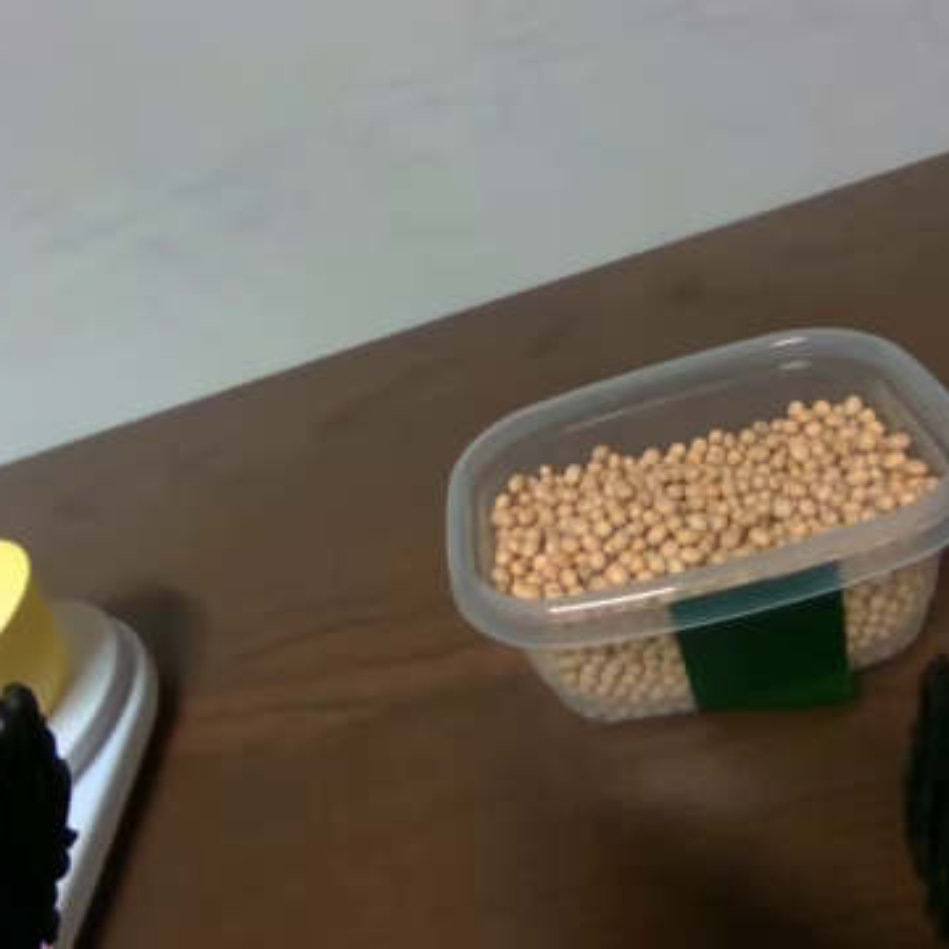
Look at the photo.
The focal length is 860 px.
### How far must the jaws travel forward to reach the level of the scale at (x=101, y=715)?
189 mm from the fingertips.

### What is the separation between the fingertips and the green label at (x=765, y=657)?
My estimate: 180 mm.

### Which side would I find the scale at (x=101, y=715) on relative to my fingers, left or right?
The scale at (x=101, y=715)? left.

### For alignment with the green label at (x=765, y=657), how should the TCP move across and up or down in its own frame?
It's 87 mm right and 83 mm down in the gripper's frame.

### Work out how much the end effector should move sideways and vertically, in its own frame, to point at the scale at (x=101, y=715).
To line the gripper up with the scale at (x=101, y=715) in its own frame, it should move 144 mm left and 154 mm down.

